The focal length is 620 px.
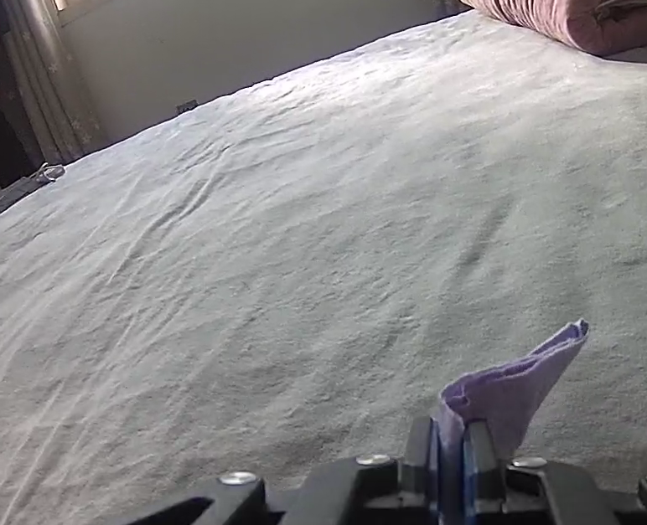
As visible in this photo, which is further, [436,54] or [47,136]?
[47,136]

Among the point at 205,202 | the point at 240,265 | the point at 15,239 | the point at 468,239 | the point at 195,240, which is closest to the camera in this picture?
the point at 468,239

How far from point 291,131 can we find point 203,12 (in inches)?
67.52

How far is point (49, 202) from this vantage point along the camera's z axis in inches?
43.20

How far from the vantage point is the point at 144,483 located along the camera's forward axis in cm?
27.9

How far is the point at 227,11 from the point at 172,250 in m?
1.95

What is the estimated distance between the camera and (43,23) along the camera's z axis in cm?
216.7

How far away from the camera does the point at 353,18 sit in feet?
7.32

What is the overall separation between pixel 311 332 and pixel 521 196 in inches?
6.49

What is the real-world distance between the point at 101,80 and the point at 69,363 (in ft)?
7.25

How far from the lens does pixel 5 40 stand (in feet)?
7.07

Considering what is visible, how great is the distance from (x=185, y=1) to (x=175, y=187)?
178.7cm

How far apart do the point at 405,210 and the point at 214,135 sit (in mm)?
566

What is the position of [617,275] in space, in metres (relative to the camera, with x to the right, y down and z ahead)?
(0.141, 0.006, 0.278)

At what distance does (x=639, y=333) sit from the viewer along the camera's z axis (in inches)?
9.36

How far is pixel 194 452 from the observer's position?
0.943 feet

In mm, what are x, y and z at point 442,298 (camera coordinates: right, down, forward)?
(61, 19, 320)

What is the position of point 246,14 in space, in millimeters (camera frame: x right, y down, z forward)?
(-321, -938, 2248)

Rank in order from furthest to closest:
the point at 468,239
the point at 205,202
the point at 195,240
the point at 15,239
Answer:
the point at 15,239
the point at 205,202
the point at 195,240
the point at 468,239

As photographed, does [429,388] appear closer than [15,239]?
Yes

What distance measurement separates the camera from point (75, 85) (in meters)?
2.30

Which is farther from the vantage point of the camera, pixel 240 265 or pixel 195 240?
pixel 195 240

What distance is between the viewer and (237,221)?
1.806ft
